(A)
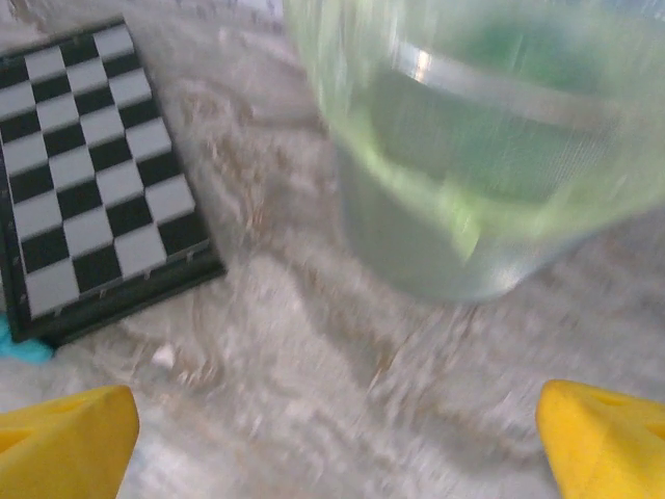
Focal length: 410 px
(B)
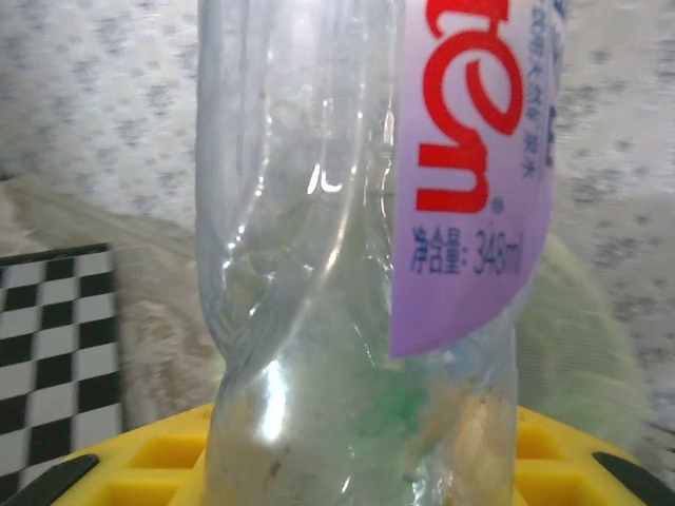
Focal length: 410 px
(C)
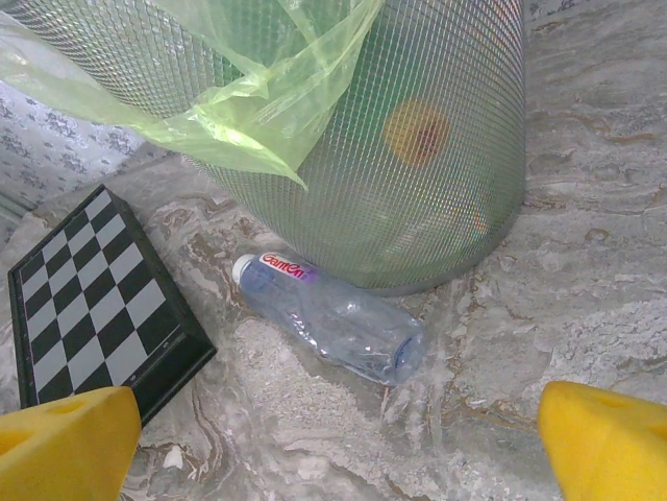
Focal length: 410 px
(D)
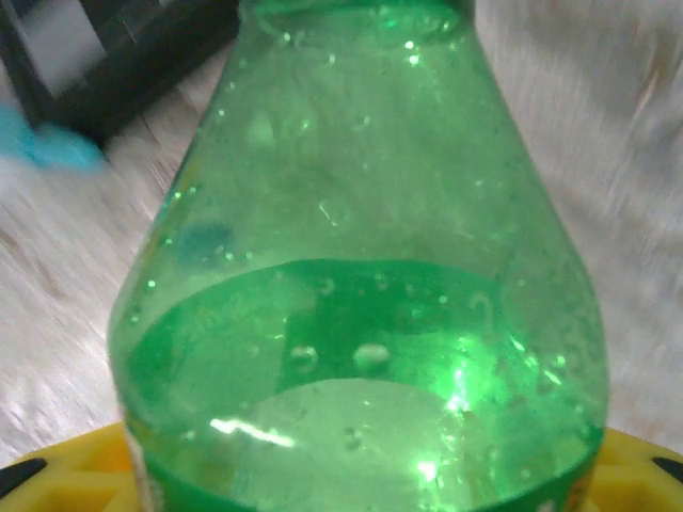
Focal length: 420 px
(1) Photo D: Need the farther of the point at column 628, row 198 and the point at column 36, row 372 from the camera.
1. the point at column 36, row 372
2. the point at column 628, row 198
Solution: 1. the point at column 36, row 372
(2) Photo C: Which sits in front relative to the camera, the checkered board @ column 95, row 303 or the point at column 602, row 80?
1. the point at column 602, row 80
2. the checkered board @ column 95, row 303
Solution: 1. the point at column 602, row 80
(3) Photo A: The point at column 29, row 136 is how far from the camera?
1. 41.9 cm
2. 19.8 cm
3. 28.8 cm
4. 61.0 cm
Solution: 1. 41.9 cm
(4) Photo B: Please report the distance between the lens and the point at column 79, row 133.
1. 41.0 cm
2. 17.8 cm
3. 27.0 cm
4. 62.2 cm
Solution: 4. 62.2 cm
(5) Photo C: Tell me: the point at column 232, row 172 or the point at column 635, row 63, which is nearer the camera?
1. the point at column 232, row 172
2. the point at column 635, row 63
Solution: 1. the point at column 232, row 172
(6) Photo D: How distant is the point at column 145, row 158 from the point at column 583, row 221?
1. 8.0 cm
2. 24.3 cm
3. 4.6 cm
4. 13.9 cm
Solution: 2. 24.3 cm
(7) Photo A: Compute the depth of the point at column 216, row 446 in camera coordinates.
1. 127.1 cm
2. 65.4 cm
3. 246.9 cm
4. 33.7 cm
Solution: 4. 33.7 cm
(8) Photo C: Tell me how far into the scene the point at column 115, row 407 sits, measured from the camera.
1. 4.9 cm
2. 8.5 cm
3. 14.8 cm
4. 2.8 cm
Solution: 2. 8.5 cm
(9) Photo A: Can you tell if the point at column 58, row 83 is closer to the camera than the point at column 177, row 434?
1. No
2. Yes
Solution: 1. No
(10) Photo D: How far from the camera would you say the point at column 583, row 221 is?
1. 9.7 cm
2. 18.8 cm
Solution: 2. 18.8 cm
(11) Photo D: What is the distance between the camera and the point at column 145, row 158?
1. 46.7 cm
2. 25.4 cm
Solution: 2. 25.4 cm
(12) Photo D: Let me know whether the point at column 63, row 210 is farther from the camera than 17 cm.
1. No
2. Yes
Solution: 2. Yes
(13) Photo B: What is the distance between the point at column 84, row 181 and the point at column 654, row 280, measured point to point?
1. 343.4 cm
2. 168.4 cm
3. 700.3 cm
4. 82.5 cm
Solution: 4. 82.5 cm
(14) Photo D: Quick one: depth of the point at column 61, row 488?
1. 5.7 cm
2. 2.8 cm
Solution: 1. 5.7 cm
